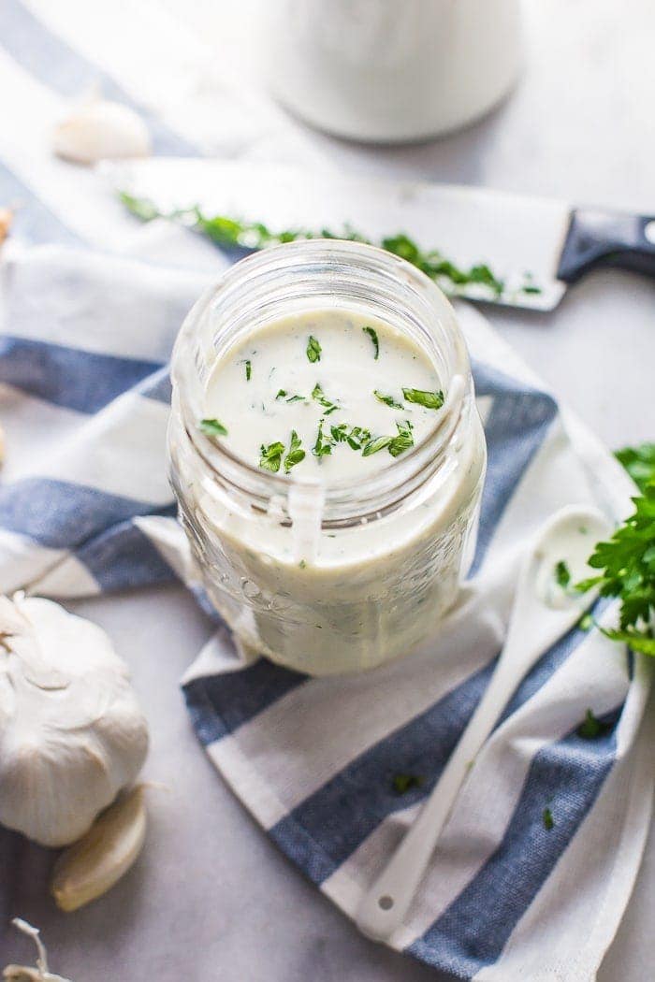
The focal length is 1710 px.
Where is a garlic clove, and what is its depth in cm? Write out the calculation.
Position in the image: (101, 853)
Endpoints: (58, 906), (142, 786)
Apparent size = sqrt((142 - 58)^2 + (906 - 786)^2) = 146 px
Physical size: about 3.9 cm
Depth = focal length * physical size / apparent size = 1710 * 3.9 / 146 = 45.7 cm
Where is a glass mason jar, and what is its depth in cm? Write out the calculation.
Position in the image: (345, 523)
Endpoints: (311, 242), (342, 670)
Apparent size = sqrt((342 - 311)^2 + (670 - 242)^2) = 429 px
Physical size: about 10.4 cm
Depth = focal length * physical size / apparent size = 1710 * 10.4 / 429 = 41.5 cm
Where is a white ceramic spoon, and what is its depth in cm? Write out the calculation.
Position in the image: (512, 668)
Endpoints: (371, 936), (591, 509)
Apparent size = sqrt((591 - 371)^2 + (936 - 509)^2) = 480 px
Physical size: about 13.3 cm
Depth = focal length * physical size / apparent size = 1710 * 13.3 / 480 = 47.4 cm
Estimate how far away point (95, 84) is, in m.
0.56
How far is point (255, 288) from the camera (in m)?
0.42
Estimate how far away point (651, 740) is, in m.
0.46
